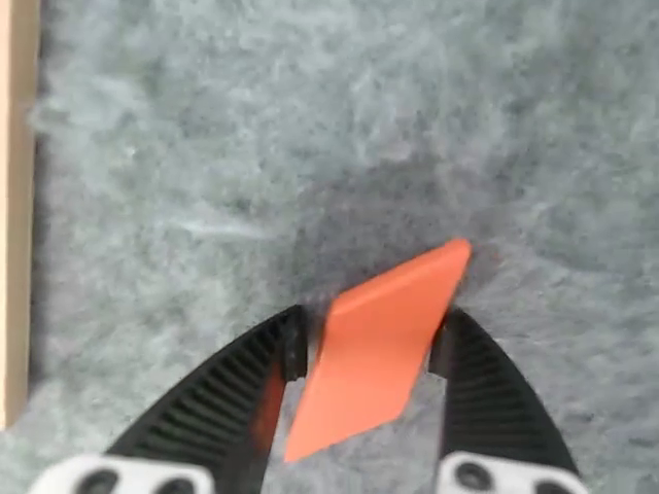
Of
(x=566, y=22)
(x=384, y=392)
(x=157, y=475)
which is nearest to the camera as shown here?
(x=157, y=475)

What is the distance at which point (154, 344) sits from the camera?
0.125 meters

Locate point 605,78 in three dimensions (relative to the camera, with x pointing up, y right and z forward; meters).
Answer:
(0.037, 0.058, 0.101)

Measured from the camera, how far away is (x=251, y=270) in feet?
0.384

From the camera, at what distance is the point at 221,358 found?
0.101 meters

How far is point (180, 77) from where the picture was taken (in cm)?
10.3

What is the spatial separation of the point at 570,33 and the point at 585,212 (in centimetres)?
4.0

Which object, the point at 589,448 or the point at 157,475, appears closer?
the point at 157,475

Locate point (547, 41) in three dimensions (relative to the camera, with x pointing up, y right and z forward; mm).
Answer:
(44, 44, 99)

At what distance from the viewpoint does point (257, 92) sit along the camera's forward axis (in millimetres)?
104

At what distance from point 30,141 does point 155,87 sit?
32 mm

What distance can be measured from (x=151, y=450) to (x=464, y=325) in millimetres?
72

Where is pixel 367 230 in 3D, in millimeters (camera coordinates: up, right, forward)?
(4, 7, 113)

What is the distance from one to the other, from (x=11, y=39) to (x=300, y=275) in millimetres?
81

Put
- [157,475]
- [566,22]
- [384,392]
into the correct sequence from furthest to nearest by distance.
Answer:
[384,392]
[566,22]
[157,475]

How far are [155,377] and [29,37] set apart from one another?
8.8cm

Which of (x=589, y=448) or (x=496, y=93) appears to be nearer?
(x=496, y=93)

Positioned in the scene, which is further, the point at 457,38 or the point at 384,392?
the point at 384,392

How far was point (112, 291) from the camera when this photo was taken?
121 mm

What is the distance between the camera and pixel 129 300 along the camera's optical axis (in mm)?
122

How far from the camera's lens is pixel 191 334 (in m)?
0.124

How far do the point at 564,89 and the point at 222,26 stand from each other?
0.075 meters

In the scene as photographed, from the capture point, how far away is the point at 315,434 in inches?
5.00
